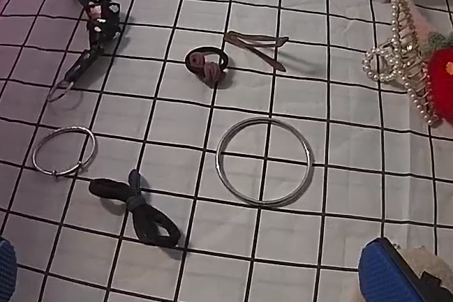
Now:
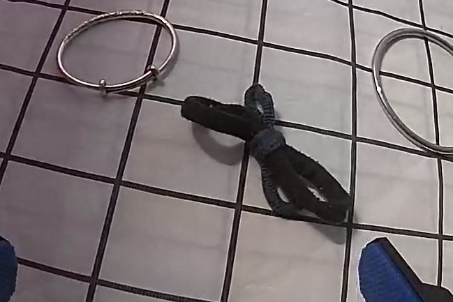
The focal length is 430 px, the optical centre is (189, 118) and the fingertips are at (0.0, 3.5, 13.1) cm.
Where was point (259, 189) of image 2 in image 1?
[132, 228]
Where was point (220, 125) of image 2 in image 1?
[106, 194]
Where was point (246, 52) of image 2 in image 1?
[136, 148]
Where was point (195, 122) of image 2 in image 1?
[94, 193]
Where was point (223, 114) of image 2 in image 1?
[105, 189]
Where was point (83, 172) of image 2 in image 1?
[45, 219]
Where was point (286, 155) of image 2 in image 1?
[143, 210]
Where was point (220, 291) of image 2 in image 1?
[107, 281]
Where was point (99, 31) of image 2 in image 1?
[55, 140]
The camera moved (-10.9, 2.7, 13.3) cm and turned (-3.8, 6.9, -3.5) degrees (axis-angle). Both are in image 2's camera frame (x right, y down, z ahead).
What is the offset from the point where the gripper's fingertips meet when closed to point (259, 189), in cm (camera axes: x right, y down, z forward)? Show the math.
In image 1: (132, 228)
Lens distortion: small
With the camera's turn undone = (132, 228) rotated by (3.8, -6.9, 3.5) degrees = (74, 195)
Shift in x = 74 - 259 = -185 px
Pixels from centre = 74 - 189 = -115 px
Depth = (focal length * move right - pixels from centre * move ahead) / shift = (430 * (-10.9) - (-115) * 13.3) / (-185) = (-4687 - (-1529.5)) / (-185) = -3157.5 / (-185) = 17.1 cm
Right of the camera = (x - centre x) * depth / focal length = (259 - 189) * 17.1 / 430 = 2.8 cm
Down from the camera = (y - centre y) * depth / focal length = (189 - 118) * 17.1 / 430 = 2.8 cm
Offset = (right, down, depth) - fingertips = (2.8, 2.8, 17.1) - (0.0, 3.5, 13.1) = (2.8, -0.7, 4.0) cm
Between the fingers? no
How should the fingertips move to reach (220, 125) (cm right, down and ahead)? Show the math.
In image 1: (106, 194)
Lens distortion: small
With the camera's turn undone = (106, 194) rotated by (3.8, -6.9, 3.5) degrees = (48, 160)
Shift in x = 48 - 220 = -172 px
Pixels from centre = 48 - 189 = -141 px
Depth = (focal length * move right - pixels from centre * move ahead) / shift = (430 * (-10.9) - (-141) * 13.3) / (-172) = (-4687 - (-1875.3)) / (-172) = -2811.7 / (-172) = 16.3 cm
Right of the camera = (x - centre x) * depth / focal length = (220 - 189) * 16.3 / 430 = 1.2 cm
Down from the camera = (y - centre y) * depth / focal length = (125 - 118) * 16.3 / 430 = 0.3 cm
Offset = (right, down, depth) - fingertips = (1.2, 0.3, 16.3) - (0.0, 3.5, 13.1) = (1.2, -3.2, 3.2) cm
Between the fingers? no
